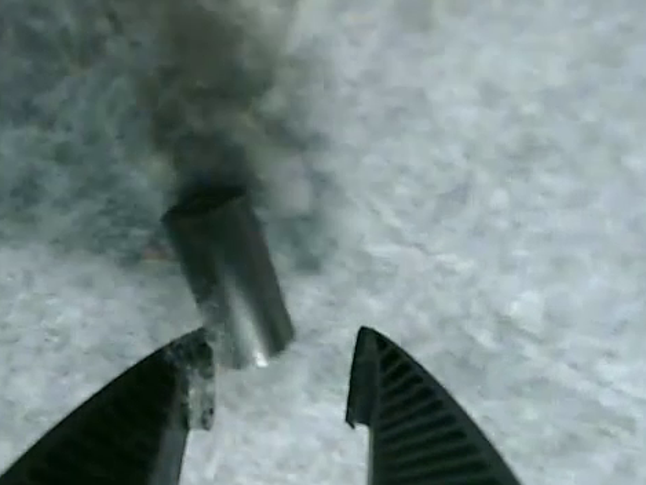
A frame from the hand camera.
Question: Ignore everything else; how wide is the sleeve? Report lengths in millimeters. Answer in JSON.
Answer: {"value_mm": 17}

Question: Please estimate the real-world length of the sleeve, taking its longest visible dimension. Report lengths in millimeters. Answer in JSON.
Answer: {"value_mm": 38}

